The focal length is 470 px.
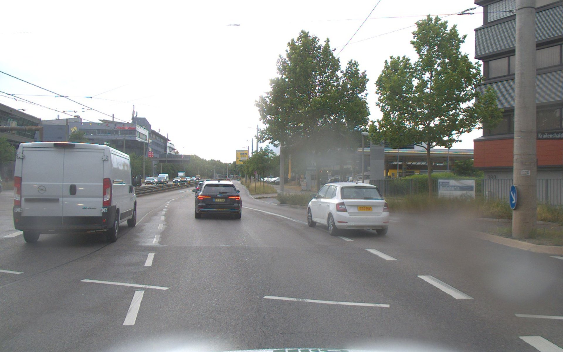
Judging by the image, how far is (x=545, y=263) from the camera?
8.99 m

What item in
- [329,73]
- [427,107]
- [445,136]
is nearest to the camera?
[427,107]

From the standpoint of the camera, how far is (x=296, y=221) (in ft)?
58.4

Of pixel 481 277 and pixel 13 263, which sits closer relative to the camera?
pixel 481 277

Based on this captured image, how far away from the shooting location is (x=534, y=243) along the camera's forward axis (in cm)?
1100

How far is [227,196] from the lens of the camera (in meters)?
17.1

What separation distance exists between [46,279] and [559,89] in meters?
32.3

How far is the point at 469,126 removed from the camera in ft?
66.0

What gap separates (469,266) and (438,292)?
2.55m

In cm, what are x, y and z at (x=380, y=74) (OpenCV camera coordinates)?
(440, -434, 2198)

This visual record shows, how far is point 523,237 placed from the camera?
11792 mm

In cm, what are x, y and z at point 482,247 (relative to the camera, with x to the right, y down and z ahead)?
(454, 164, 1094)

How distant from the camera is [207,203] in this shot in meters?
17.1

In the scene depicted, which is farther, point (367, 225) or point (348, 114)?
point (348, 114)

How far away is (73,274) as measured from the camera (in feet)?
25.6

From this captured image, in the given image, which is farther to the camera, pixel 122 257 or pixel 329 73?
pixel 329 73

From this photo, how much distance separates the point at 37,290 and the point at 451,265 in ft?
22.3

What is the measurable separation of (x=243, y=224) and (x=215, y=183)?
5.73ft

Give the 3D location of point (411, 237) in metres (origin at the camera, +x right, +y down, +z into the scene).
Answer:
(3.42, 1.66, 12.86)

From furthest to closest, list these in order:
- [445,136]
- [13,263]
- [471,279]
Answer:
[445,136] > [13,263] > [471,279]

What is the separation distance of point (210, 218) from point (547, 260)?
1175 centimetres

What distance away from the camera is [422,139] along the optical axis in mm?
22008

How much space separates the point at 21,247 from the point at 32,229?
2.48 feet
